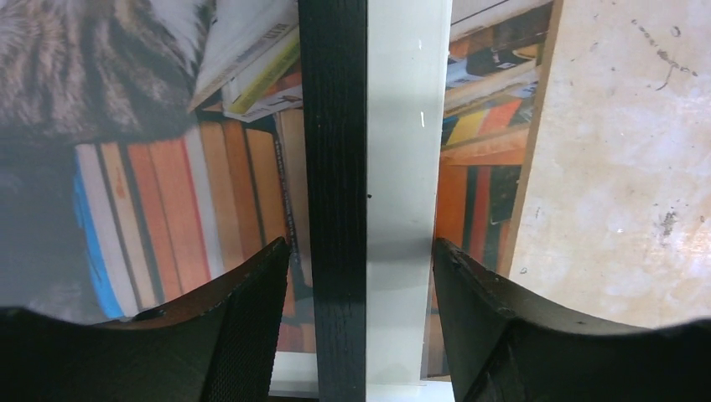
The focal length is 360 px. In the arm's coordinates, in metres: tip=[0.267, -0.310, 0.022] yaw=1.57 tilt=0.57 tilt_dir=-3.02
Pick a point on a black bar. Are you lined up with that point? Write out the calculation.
Black bar: at (332, 18)
Spot straight below the gripper: (361, 247)
Error right in the picture ~ -0.009 m
Error up in the picture ~ 0.085 m
Picture right, in the arm's axes = (cos(yaw), sin(yaw)) = (cos(1.57), sin(1.57)) = (0.001, 1.000)
Picture up, in the arm's axes = (-sin(yaw), cos(yaw)) = (-1.000, 0.001)
Move = error right * picture right + error up * picture up = -0.009 * (0.001, 1.000) + 0.085 * (-1.000, 0.001) = (-0.085, -0.009) m
New position = tip + move = (0.267, -0.310) + (-0.085, -0.009) = (0.182, -0.319) m
Distance to move = sqrt((-0.085)**2 + (-0.009)**2) = 0.085 m
Lined up (within 0.02 m)? 0.085 >= 0.02, so no
